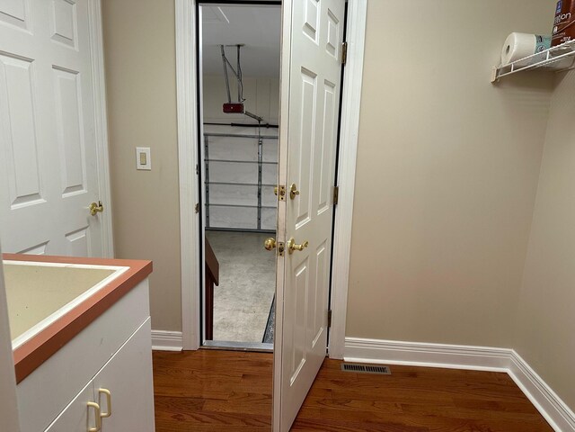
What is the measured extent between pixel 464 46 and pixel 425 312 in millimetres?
1441

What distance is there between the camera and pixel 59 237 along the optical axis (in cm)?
173

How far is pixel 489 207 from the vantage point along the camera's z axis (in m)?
2.03

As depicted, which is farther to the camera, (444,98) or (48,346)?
(444,98)

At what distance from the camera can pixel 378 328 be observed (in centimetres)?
221

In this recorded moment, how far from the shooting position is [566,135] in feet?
5.79

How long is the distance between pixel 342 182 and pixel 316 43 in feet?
2.44

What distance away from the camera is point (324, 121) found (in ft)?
5.83

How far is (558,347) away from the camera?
1771mm

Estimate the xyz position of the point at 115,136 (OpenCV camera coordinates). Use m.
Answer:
(-0.96, -0.44, 2.10)

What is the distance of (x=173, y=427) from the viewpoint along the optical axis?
1712 mm

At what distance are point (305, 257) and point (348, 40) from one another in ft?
3.70

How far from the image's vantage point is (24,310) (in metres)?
0.97

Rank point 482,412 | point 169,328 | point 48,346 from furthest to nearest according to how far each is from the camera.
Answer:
point 169,328 → point 482,412 → point 48,346

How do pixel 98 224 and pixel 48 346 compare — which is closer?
pixel 48 346

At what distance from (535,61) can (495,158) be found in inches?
19.0

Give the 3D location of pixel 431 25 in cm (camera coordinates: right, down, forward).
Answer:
(72, -95, 189)

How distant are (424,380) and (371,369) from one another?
11.4 inches

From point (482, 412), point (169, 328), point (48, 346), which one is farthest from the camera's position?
point (169, 328)

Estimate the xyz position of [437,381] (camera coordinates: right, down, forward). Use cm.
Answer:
(84, 92, 209)

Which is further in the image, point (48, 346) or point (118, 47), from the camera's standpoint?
point (118, 47)

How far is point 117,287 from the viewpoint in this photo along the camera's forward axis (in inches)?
38.0

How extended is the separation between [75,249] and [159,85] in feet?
3.15
